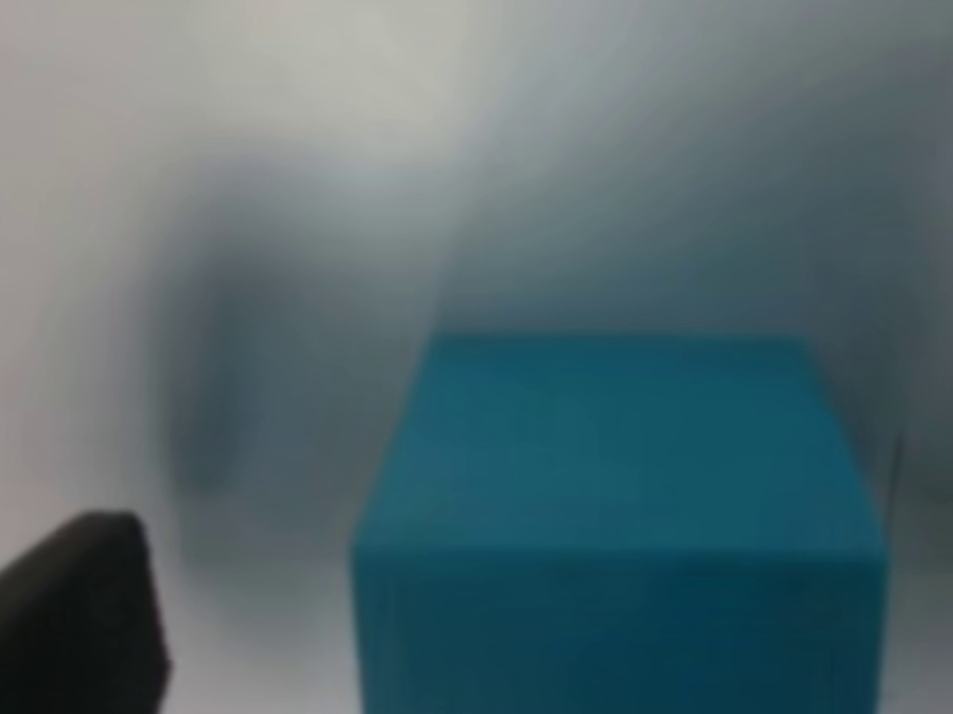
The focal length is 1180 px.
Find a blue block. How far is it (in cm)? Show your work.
Position in the image: (621, 528)
Edge pixels: (360, 529), (878, 529)
Span in pixels = 878 - 360 = 518 px
Physical span: about 4.0 cm
Distance from the camera = focal length * physical span / span in pixels = 1180 * 4.0 / 518 = 9.1 cm
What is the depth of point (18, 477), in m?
0.133
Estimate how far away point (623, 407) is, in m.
0.111
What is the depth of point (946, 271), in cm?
12.1
